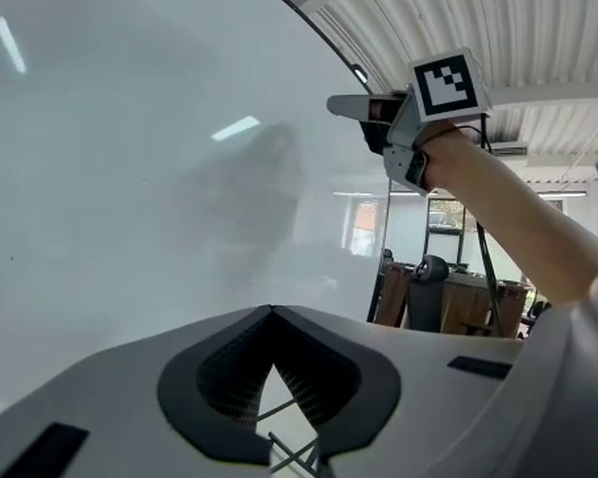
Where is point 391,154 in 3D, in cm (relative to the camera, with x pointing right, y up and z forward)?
(11.5, 9.9, 21.8)

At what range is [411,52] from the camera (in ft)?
3.919

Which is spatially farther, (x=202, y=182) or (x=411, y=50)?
(x=411, y=50)

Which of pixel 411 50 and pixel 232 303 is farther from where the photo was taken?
pixel 411 50

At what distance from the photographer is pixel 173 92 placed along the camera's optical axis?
6.36 inches

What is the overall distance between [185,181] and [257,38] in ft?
0.881

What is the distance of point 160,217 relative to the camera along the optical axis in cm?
18.5

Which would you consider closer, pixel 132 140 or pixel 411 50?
pixel 132 140

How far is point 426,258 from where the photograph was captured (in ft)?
4.124

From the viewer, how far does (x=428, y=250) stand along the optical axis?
4861 millimetres

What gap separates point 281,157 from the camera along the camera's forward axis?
29.8 cm

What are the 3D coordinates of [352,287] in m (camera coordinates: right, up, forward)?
(0.150, -0.138, 0.560)

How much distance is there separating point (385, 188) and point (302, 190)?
1.448ft

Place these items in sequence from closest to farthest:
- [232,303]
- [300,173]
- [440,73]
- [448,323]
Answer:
[440,73], [232,303], [300,173], [448,323]

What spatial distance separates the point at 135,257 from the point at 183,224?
2.57 inches

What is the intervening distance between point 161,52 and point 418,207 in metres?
5.542

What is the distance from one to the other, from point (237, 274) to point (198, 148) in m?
0.177

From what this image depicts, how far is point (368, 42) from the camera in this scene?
1199 mm

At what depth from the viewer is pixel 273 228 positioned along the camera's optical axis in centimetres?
30.8

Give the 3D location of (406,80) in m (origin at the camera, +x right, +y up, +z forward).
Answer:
(1.187, 1.598, 1.581)

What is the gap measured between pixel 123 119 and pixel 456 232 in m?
6.004

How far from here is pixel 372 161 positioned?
556 mm

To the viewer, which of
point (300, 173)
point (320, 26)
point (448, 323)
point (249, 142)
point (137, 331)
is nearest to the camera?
point (137, 331)
